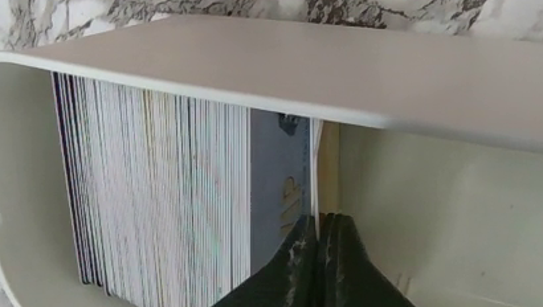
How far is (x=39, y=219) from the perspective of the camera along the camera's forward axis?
190 mm

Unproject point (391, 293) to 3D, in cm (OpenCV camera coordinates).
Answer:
(1.9, 2.2, 9.0)

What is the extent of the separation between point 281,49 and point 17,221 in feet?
0.318

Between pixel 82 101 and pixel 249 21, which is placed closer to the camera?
pixel 82 101

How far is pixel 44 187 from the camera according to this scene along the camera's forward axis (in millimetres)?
188

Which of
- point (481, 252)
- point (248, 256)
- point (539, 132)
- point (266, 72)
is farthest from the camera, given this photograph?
point (481, 252)

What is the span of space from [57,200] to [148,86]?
0.075 metres

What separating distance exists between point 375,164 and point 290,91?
3.09 inches

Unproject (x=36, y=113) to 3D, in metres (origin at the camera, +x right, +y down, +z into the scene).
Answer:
(-0.067, -0.012, 0.179)

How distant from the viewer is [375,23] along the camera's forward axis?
0.594ft

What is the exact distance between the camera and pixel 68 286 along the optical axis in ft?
0.652

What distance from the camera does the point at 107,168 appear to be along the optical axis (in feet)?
0.579

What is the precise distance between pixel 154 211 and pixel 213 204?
0.88 inches

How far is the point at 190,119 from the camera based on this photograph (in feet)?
0.505

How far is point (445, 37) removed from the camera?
16.4 centimetres

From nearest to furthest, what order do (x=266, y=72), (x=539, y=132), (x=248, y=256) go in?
1. (x=539, y=132)
2. (x=266, y=72)
3. (x=248, y=256)

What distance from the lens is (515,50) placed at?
0.150 meters

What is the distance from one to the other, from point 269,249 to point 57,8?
155mm

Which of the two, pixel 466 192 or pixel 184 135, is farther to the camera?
pixel 466 192

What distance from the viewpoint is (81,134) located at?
0.578ft

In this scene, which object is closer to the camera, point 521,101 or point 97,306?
point 521,101

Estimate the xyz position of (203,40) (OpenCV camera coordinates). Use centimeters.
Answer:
(-1.9, -3.3, 17.2)

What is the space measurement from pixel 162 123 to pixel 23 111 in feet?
0.149
